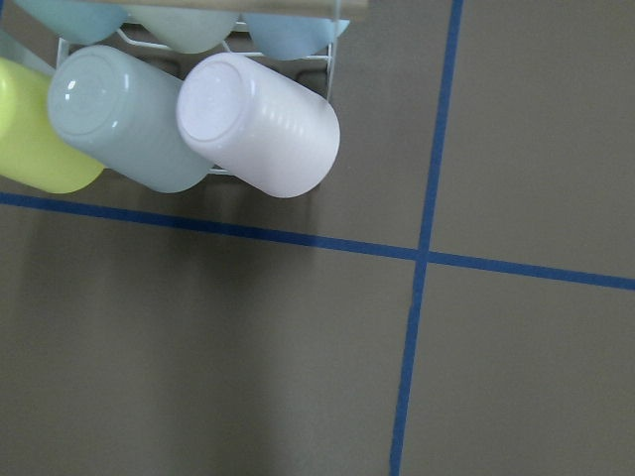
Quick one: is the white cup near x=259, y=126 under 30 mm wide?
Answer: no
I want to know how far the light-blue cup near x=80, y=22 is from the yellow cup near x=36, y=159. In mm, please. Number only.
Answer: 80
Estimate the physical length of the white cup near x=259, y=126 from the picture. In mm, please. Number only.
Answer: 100
